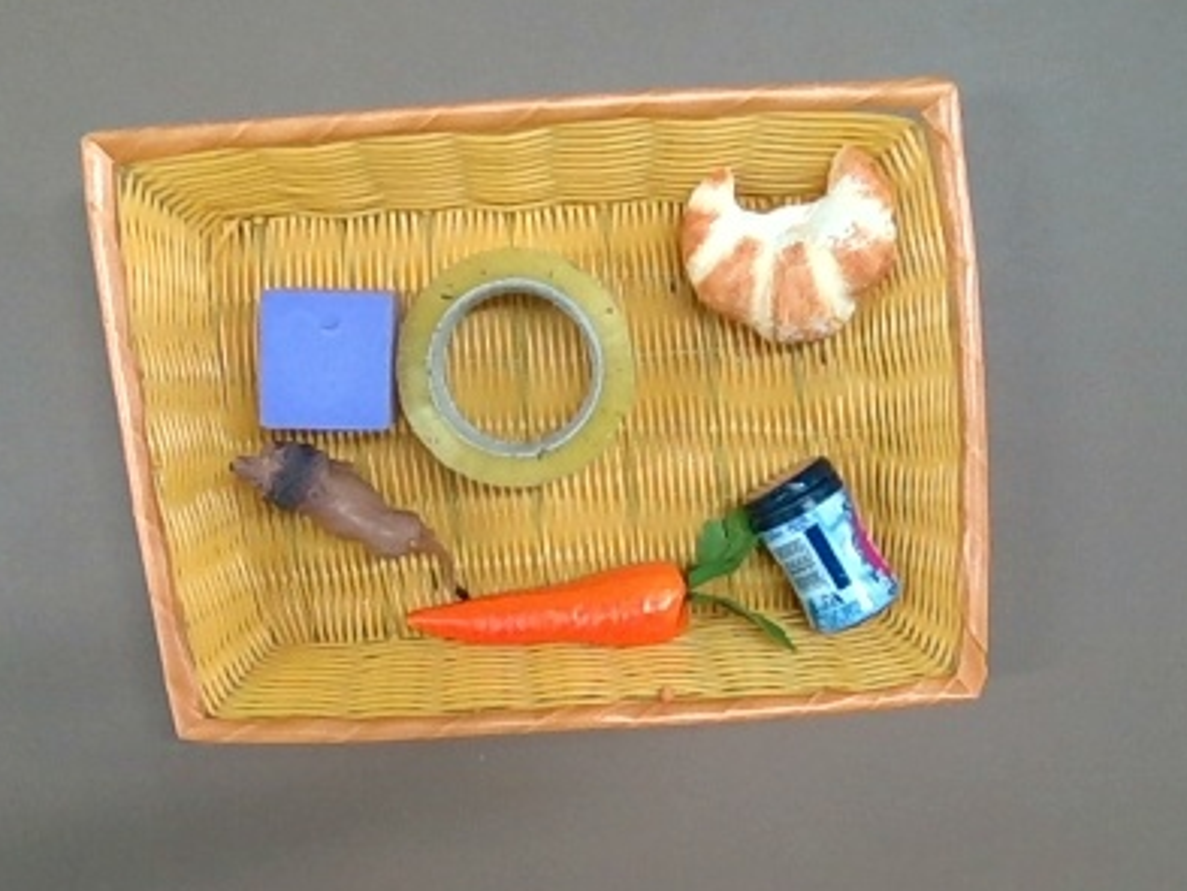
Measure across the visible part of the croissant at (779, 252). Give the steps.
Actual span ≈ 9.7 cm
Edges: (686, 271), (896, 229)
Apparent span = √((896 - 686)² + (271 - 229)²) = 214 px
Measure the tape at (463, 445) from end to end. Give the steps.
Actual span ≈ 11.3 cm
Edges: (514, 249), (514, 484)
Apparent span = 484 - 249 = 235 px
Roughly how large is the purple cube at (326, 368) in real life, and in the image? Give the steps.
Actual span ≈ 6.2 cm
Edges: (326, 291), (326, 430)
Apparent span = 430 - 291 = 139 px
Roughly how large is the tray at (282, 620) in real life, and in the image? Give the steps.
Actual span ≈ 39.5 cm
Edges: (126, 444), (982, 387)
Apparent span = √((982 - 126)² + (444 - 387)²) = 858 px
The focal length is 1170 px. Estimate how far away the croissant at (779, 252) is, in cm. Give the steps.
Distance = focal length × actual span / apparent span = 1170 × 9.7 / 214 = 53.0 cm
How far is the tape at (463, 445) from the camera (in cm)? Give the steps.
Distance = focal length × actual span / apparent span = 1170 × 11.3 / 235 = 56.3 cm
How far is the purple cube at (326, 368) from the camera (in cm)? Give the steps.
Distance = focal length × actual span / apparent span = 1170 × 6.2 / 139 = 52.2 cm
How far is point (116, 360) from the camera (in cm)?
52.3
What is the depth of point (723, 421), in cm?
60.0
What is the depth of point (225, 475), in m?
0.586
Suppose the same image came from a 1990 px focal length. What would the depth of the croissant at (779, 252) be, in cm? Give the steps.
Distance = focal length × actual span / apparent span = 1990 × 9.7 / 214 = 90.2 cm
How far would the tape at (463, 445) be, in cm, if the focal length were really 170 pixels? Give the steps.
Distance = focal length × actual span / apparent span = 170 × 11.3 / 235 = 8.2 cm
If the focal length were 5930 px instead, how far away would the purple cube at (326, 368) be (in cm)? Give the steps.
Distance = focal length × actual span / apparent span = 5930 × 6.2 / 139 = 264.5 cm
